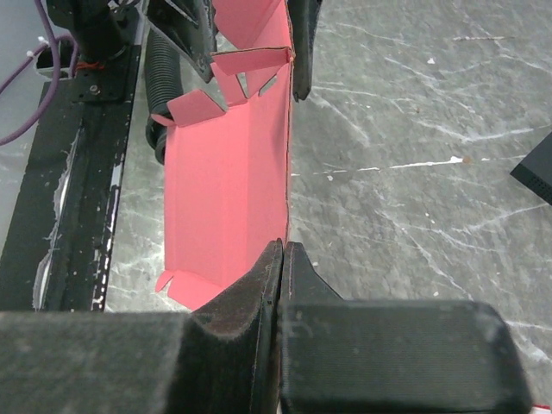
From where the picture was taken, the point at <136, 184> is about 18.4 inches away.
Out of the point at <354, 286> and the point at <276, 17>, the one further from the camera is the point at <354, 286>.
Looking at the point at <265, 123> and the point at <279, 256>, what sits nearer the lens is the point at <279, 256>.
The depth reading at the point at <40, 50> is 22.8 inches.
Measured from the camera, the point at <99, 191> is 18.3 inches away.
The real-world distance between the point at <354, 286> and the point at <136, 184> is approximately 11.3 inches.
